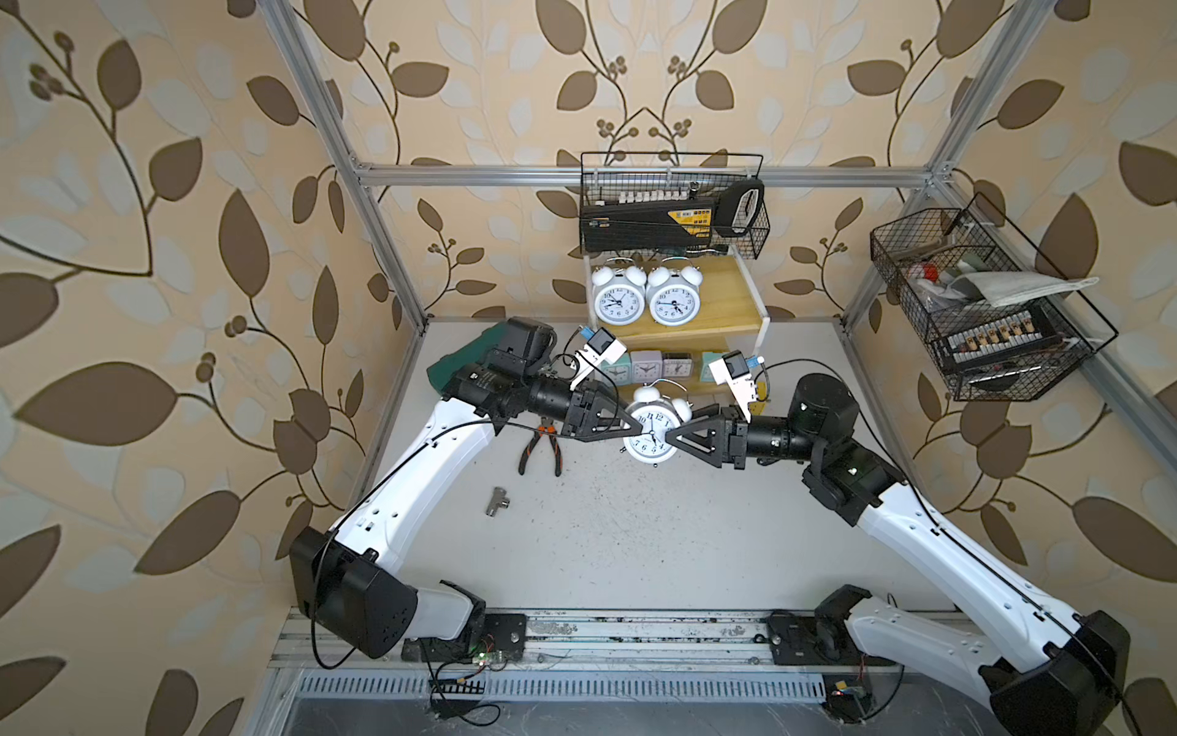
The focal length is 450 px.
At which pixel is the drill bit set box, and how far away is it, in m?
(1033, 330), 0.660 m
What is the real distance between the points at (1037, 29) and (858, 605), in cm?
95.0
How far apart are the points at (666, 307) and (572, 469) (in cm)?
42.2
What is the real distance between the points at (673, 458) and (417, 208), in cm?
80.6
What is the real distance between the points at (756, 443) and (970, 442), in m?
0.58
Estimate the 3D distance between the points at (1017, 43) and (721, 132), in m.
0.48
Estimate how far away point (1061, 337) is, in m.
0.63
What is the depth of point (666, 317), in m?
0.74
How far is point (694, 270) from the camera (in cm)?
70.0
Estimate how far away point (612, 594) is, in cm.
80.8
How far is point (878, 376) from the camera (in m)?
1.16
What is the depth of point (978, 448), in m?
0.85
